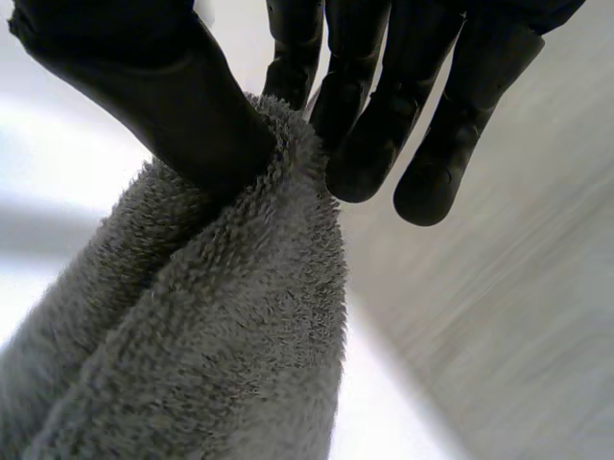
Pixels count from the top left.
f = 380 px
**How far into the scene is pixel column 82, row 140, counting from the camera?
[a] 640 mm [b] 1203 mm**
a

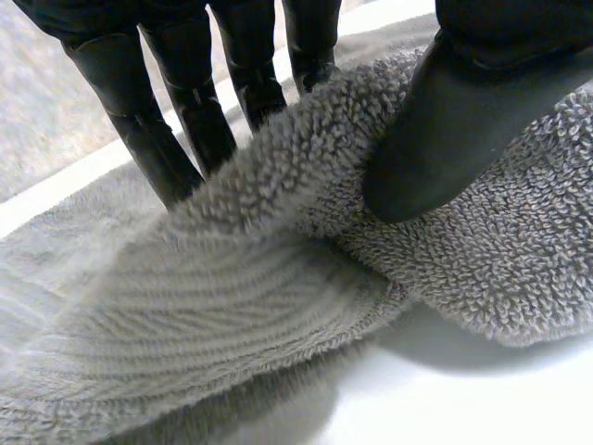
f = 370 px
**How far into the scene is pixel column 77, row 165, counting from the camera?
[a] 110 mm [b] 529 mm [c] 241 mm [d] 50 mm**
b

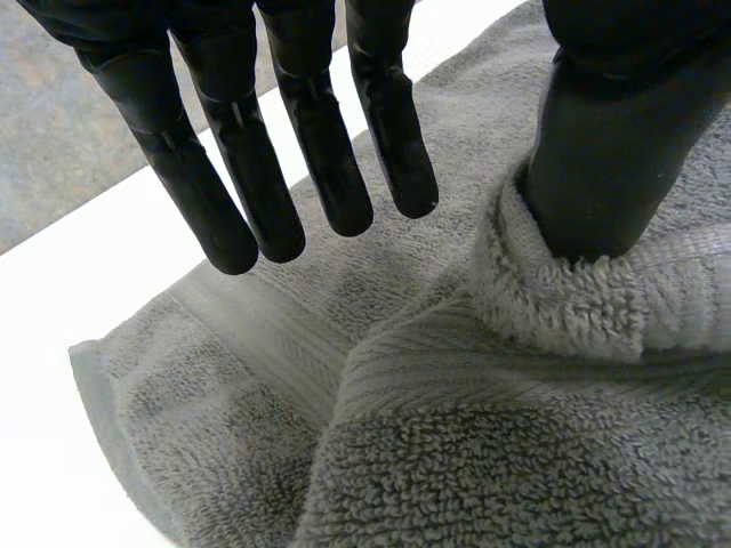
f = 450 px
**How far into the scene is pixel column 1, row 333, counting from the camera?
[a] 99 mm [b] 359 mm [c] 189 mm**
b

